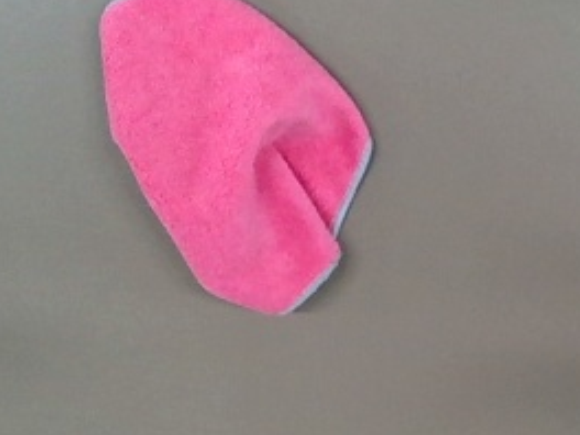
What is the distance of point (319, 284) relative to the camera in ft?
1.903

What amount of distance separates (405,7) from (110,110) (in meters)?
0.203

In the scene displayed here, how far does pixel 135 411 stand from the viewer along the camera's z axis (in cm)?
62.1

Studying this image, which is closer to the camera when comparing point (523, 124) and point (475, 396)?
point (523, 124)

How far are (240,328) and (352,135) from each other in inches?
6.16

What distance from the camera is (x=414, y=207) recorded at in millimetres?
572

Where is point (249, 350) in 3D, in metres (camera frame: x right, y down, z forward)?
(-0.027, 0.093, 0.603)

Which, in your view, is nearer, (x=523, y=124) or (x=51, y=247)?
(x=523, y=124)

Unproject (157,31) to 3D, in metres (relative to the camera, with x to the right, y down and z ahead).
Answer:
(-0.083, -0.118, 0.561)

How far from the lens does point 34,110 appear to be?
589mm

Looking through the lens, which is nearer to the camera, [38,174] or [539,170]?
[539,170]

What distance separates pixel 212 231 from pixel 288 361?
112 mm

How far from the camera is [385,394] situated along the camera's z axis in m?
0.597

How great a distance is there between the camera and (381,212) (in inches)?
22.66

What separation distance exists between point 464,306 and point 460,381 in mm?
55

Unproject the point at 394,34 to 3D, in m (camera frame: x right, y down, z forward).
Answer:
(0.069, -0.119, 0.553)

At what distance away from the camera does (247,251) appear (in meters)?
0.572

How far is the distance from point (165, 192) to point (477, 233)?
0.682ft

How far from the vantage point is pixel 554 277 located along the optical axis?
0.568 m

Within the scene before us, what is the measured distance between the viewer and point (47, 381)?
623mm

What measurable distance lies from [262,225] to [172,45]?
0.422 ft
